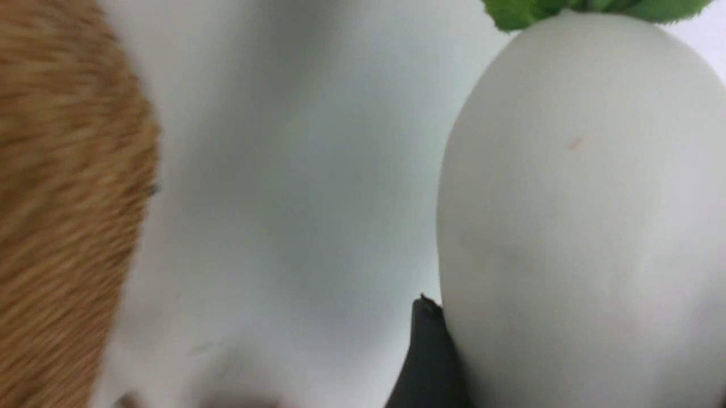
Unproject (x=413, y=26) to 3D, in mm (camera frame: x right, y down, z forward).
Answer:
(15, -58, 161)

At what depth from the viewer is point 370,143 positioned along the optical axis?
17.2cm

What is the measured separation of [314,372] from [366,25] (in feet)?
0.418

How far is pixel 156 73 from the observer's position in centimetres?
16.4

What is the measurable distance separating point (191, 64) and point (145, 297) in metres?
0.086

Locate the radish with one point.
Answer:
(579, 216)

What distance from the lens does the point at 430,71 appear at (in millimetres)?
165

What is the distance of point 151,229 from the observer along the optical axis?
0.180 m

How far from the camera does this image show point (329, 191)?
0.176 meters

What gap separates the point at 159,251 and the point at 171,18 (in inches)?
3.10

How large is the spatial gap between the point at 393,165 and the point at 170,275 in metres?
0.089

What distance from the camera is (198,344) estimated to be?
0.193m

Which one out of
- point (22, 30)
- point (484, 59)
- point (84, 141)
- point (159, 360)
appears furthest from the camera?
point (159, 360)

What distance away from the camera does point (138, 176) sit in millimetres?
163

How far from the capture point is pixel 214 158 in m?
0.172

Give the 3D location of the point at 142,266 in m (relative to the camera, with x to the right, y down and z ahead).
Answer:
(-0.080, 0.020, 0.184)

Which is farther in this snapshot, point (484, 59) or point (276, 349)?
point (276, 349)

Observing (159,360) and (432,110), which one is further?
(159,360)
